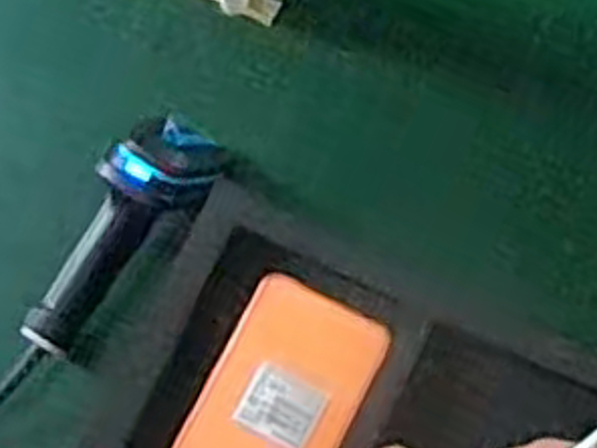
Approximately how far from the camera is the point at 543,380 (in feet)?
2.032

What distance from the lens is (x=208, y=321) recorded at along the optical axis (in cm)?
63.6

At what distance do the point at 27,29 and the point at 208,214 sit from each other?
0.264m

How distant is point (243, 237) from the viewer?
0.640 metres

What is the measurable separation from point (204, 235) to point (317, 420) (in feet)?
0.380

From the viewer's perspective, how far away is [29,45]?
83.0 centimetres

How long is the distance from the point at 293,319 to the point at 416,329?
66 mm

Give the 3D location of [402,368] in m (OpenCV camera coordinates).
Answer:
(0.055, 0.077, 0.634)

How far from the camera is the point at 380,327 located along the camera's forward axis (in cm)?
63.7

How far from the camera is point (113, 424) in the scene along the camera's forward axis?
2.064 ft

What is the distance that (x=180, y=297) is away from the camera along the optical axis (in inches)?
25.21

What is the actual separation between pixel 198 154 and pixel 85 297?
113 mm

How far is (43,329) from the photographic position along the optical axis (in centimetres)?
74.6

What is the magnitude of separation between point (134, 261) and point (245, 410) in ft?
0.535

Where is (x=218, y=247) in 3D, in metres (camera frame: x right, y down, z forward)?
(-0.042, 0.012, 0.642)

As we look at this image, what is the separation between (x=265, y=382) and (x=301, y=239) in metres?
0.079

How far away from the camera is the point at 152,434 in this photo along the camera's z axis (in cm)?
62.9

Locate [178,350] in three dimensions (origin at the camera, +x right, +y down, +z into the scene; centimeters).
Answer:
(-6.3, 6.7, 63.6)
